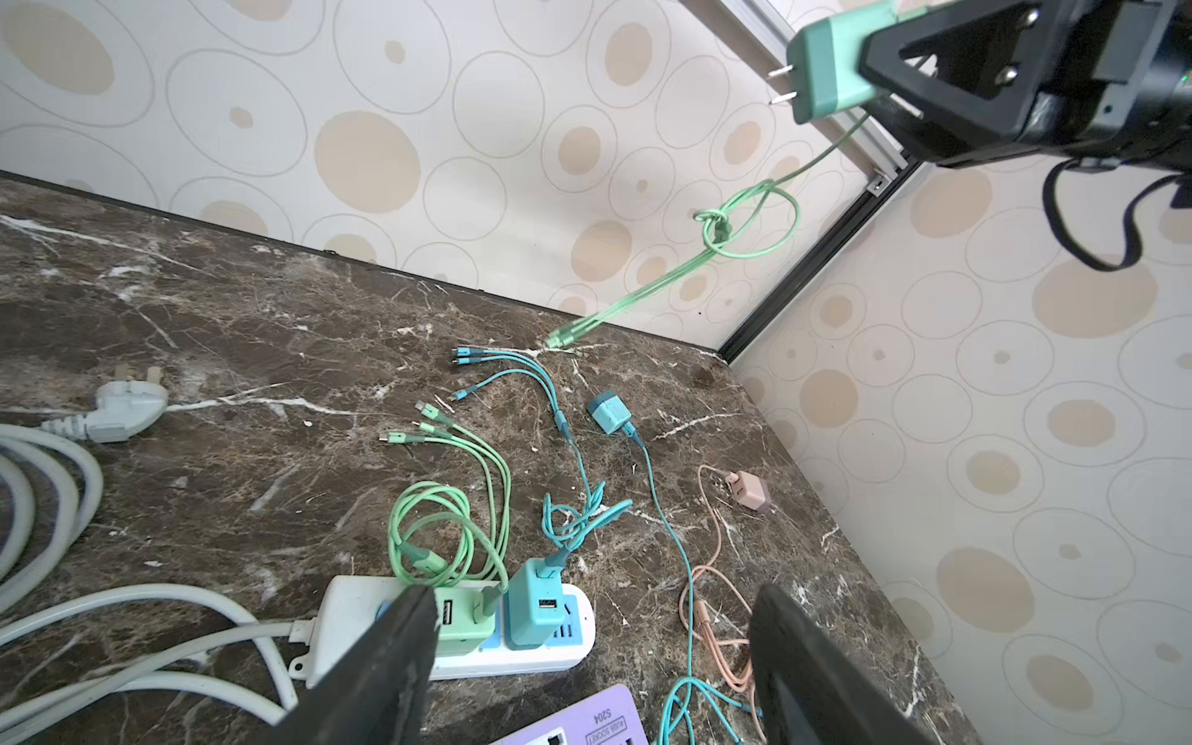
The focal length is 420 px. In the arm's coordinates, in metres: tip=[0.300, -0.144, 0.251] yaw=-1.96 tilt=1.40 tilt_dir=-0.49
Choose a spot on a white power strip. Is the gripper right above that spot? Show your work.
White power strip: pixel (351, 613)
Spot straight below the gripper: below the image
Error right in the image ≈ -0.041 m
Error up in the image ≈ 0.073 m
Image right, in the arm's axes = (cos(yaw), sin(yaw)) = (cos(-1.96), sin(-1.96)) = (-0.379, -0.925)
Image up, in the arm's axes = (-sin(yaw), cos(yaw)) = (0.925, -0.379)
Move = error right × image right + error up × image up = -0.041 × (-0.379, -0.925) + 0.073 × (0.925, -0.379) = (0.083, 0.010) m
Goal = tip + move = (0.300, -0.144) + (0.083, 0.010) = (0.383, -0.134) m
Distance to move = √(0.083² + 0.010²) = 0.084 m
Lined up (within 0.02 m)? 0.084 ≥ 0.02, so no
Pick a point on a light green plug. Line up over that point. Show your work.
Light green plug: pixel (829, 70)
Spot straight below the gripper: below the image
Error right in the image ≈ 0.069 m
Error up in the image ≈ 0.215 m
Image right, in the arm's axes = (cos(yaw), sin(yaw)) = (cos(-1.96), sin(-1.96)) = (-0.379, -0.925)
Image up, in the arm's axes = (-sin(yaw), cos(yaw)) = (0.925, -0.379)
Move = error right × image right + error up × image up = 0.069 × (-0.379, -0.925) + 0.215 × (0.925, -0.379) = (0.173, -0.145) m
Goal = tip + move = (0.300, -0.144) + (0.173, -0.145) = (0.473, -0.289) m
Distance to move = √(0.173² + (-0.145)²) = 0.226 m
Already lined up (within 0.02 m)? 0.226 ≥ 0.02, so no
